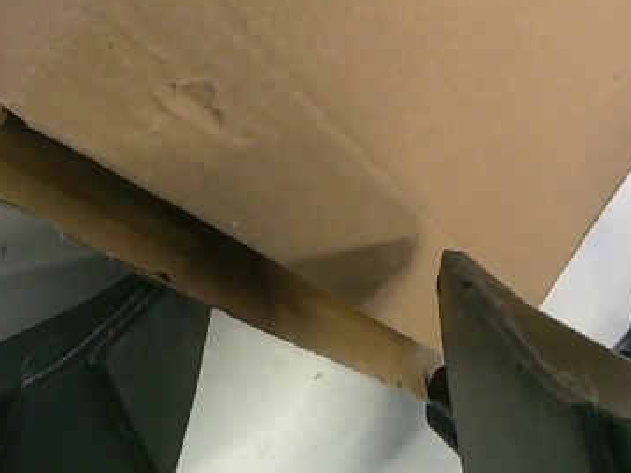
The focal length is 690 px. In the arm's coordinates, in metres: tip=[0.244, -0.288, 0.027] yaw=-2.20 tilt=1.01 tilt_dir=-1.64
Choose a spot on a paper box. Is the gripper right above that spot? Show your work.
Paper box: at (367, 20)
Going straight down, the gripper lands at: (317, 258)
Error right in the image ≈ -0.006 m (measured parallel to the ground, though from here the point appears right of the landing spot)
Error up in the image ≈ 0.054 m
Image right, in the arm's axes = (cos(yaw), sin(yaw)) = (cos(-2.20), sin(-2.20)) = (-0.589, -0.808)
Image up, in the arm's axes = (-sin(yaw), cos(yaw)) = (0.808, -0.589)
Move = error right · image right + error up · image up = -0.006 · (-0.589, -0.808) + 0.054 · (0.808, -0.589) = (0.047, -0.027) m
Target = tip + move = (0.244, -0.288) + (0.047, -0.027) = (0.291, -0.315) m
Length of the move = √(0.047² + (-0.027)²) = 0.054 m
Lined up (within 0.02 m)? 0.054 ≥ 0.02, so no
